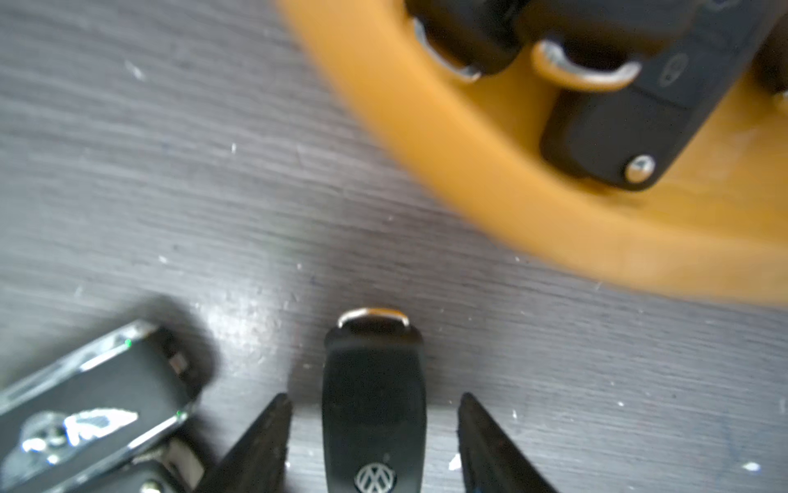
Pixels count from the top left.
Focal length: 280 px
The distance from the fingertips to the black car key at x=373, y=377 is 22 mm.
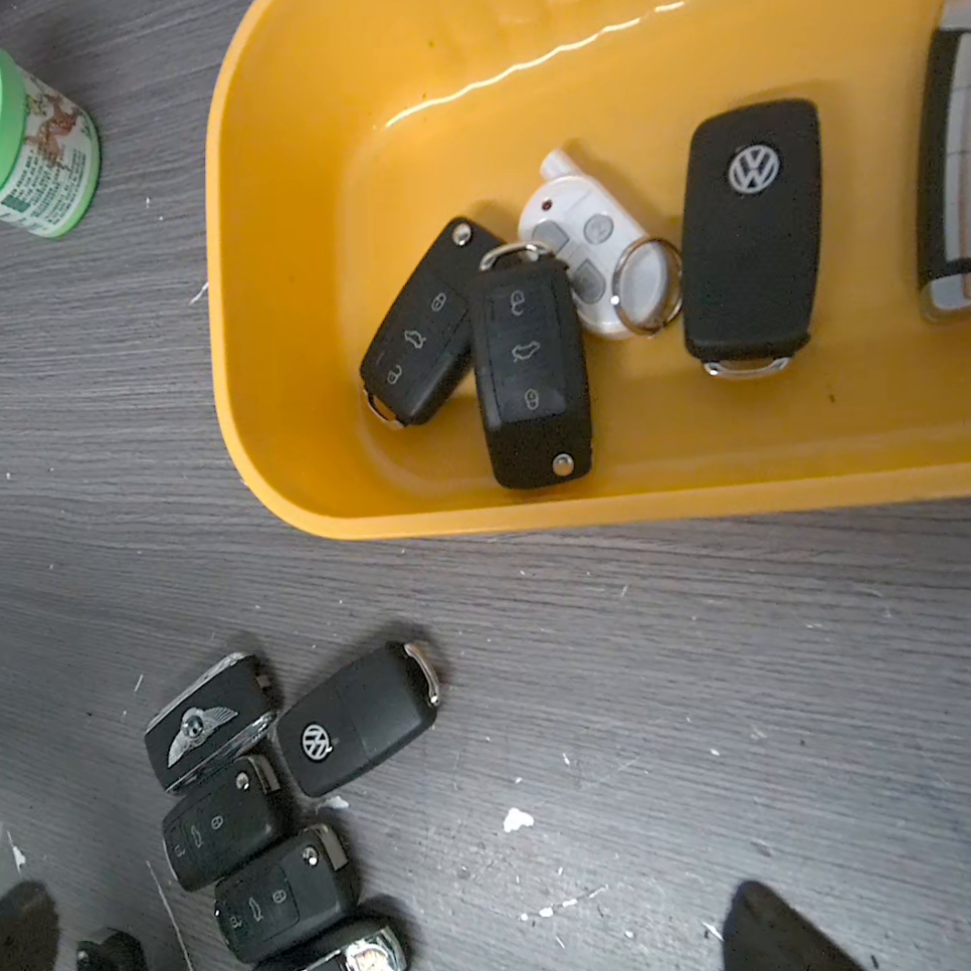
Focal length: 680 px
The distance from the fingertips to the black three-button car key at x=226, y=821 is 203 mm.
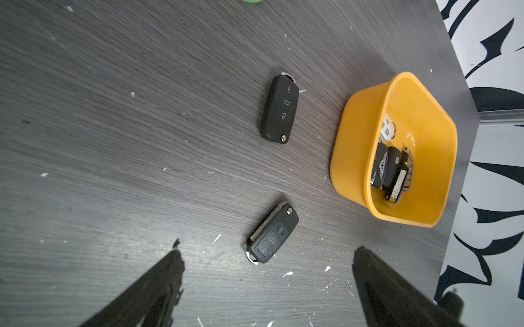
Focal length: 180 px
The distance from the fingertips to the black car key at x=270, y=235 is 102 mm.
